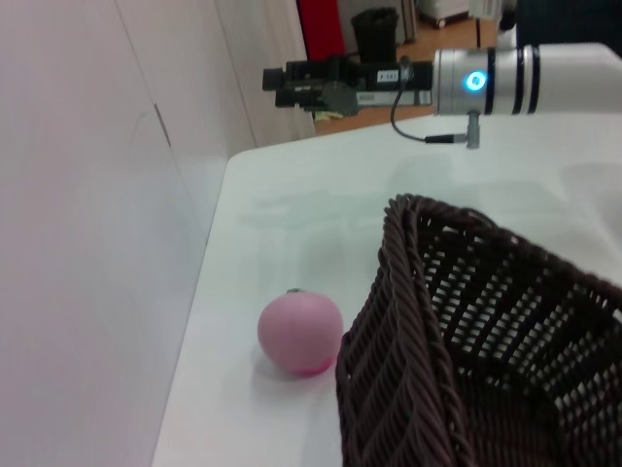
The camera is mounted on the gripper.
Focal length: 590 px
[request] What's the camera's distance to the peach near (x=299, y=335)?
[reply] 0.417 m
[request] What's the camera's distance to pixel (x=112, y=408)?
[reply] 0.370 m
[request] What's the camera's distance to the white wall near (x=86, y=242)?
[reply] 0.374 m
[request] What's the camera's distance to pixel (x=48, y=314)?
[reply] 0.320 m
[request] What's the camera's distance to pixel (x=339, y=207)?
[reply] 0.624 m
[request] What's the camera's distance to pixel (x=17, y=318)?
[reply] 0.294 m
